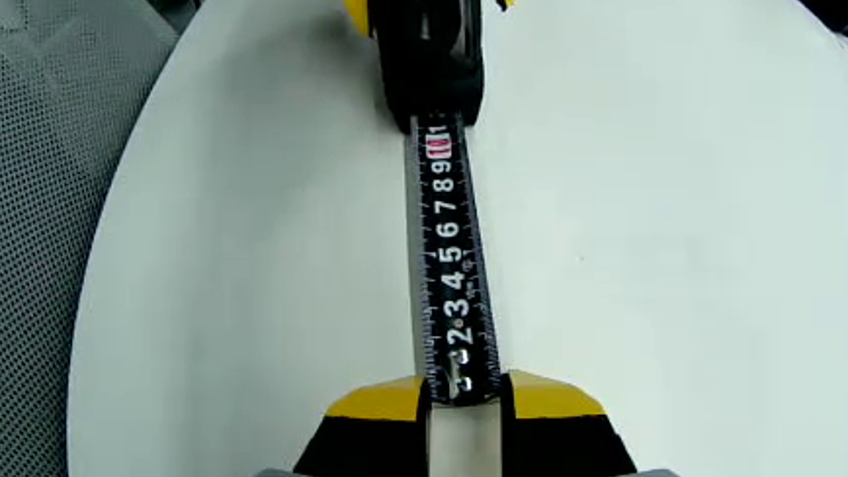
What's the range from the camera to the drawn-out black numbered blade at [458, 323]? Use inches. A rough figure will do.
Around 5 inches
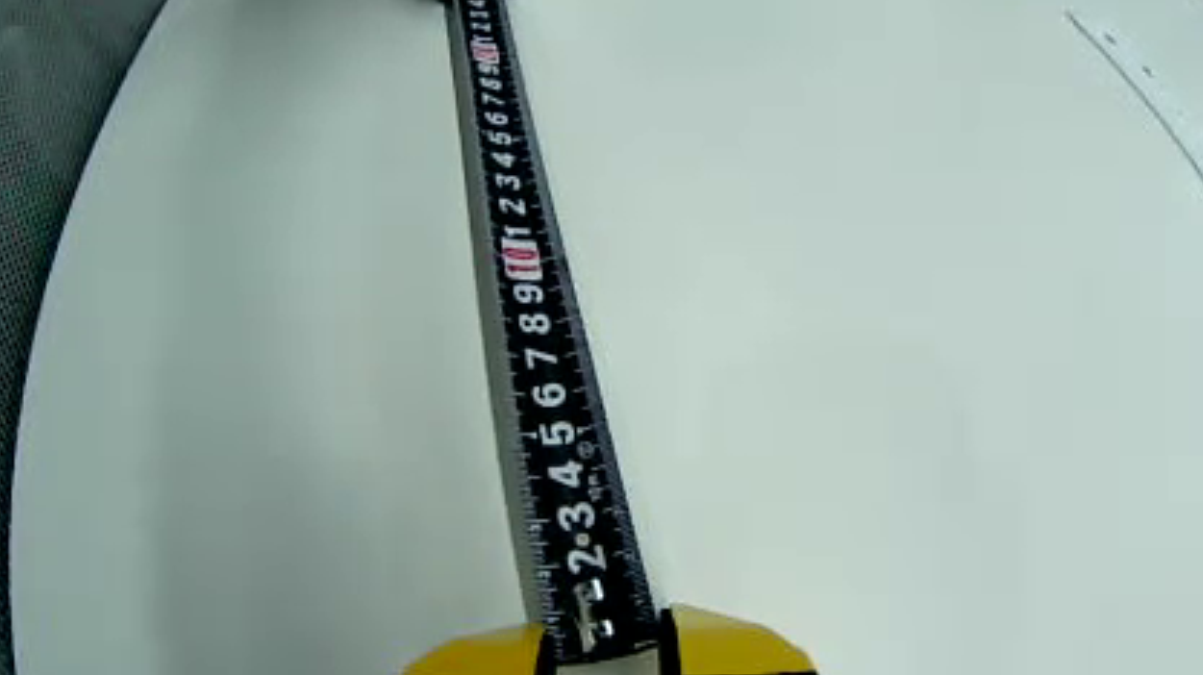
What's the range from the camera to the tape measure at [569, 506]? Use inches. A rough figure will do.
Around 5 inches
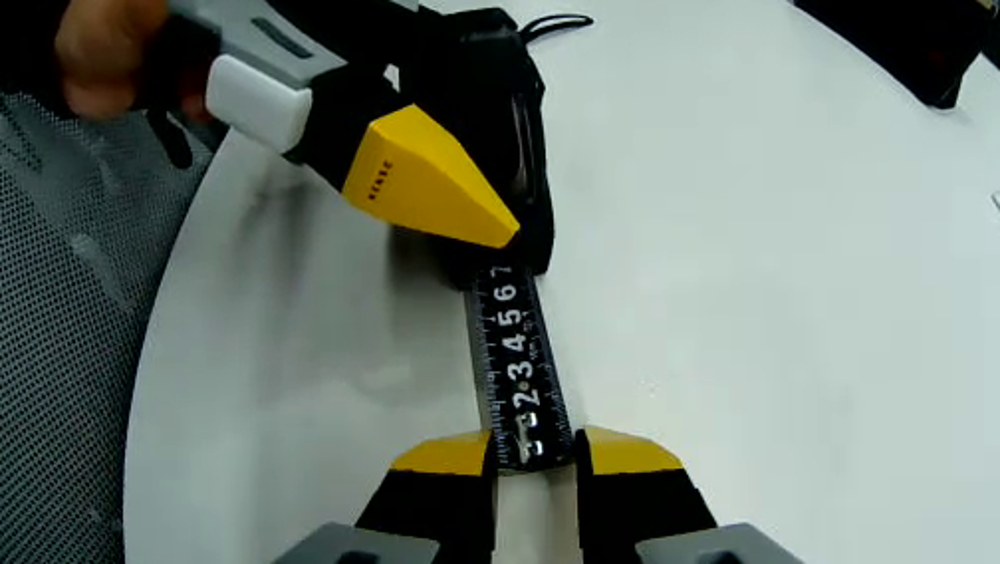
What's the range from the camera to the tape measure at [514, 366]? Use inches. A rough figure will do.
Around 5 inches
